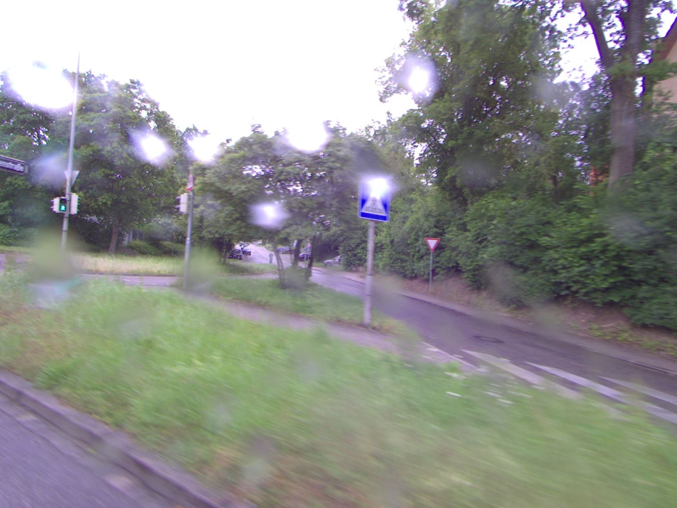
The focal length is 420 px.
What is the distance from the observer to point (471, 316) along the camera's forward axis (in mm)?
16172

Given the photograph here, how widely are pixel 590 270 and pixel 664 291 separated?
6.84ft

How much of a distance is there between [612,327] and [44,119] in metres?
41.5

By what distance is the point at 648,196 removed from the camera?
11.2m

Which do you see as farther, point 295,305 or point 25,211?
point 25,211

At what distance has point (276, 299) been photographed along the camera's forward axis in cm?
1169

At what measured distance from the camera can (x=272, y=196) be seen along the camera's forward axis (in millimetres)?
12106

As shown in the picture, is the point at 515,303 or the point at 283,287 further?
the point at 515,303

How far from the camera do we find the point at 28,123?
1316 inches

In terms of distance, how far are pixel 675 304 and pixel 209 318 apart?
36.4ft

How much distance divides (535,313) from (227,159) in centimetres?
1174

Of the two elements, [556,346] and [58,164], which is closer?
[556,346]

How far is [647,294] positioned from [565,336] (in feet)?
7.88

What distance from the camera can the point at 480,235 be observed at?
19926mm

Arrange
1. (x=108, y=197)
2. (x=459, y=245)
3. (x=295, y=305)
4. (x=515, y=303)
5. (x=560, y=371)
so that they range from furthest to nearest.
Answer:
(x=108, y=197)
(x=459, y=245)
(x=515, y=303)
(x=295, y=305)
(x=560, y=371)

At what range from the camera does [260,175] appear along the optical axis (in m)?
13.5

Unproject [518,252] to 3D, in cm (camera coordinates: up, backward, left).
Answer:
(6, -1604, -693)

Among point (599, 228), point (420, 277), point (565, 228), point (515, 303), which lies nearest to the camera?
point (599, 228)

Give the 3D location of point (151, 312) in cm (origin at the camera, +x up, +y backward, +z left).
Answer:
(-83, -613, 275)

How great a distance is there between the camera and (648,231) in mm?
12034

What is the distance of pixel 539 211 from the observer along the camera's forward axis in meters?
16.8

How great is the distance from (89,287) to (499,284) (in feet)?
47.1

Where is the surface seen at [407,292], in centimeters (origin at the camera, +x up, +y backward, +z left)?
(-213, -2367, -392)
